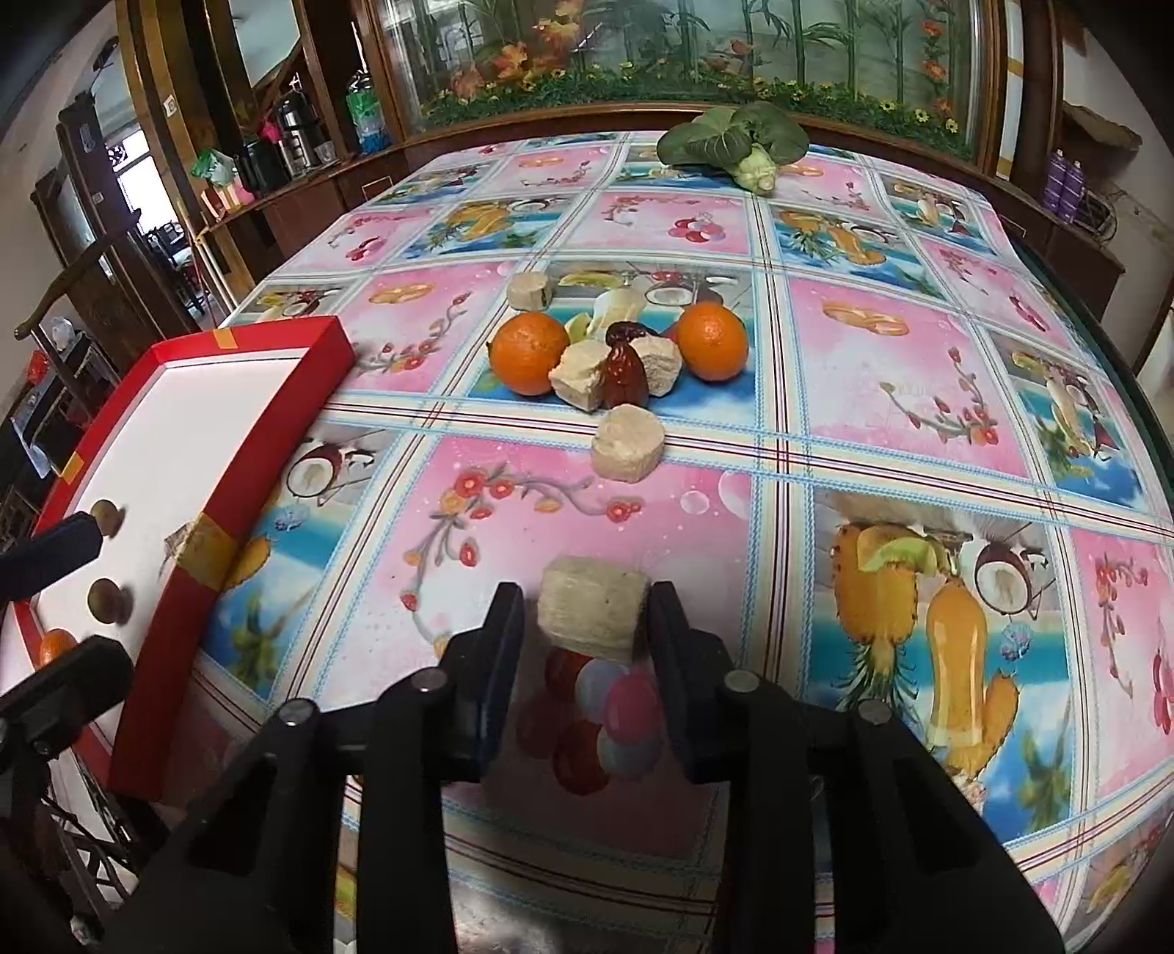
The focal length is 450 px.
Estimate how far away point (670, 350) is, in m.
0.163
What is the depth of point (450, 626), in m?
0.130
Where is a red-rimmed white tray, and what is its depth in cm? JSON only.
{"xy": [197, 432], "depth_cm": 20.2}
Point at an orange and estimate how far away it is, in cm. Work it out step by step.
Position in the image: (527, 346)
Endpoints: (510, 389), (541, 312)
Apparent size = sqrt((541 - 510)**2 + (389 - 312)**2) = 83 px
True size ~ 3.2 cm
Distance = focal length * true size / apparent size = 450 * 3.2 / 83 = 17.3 cm
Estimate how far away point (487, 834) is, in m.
0.091
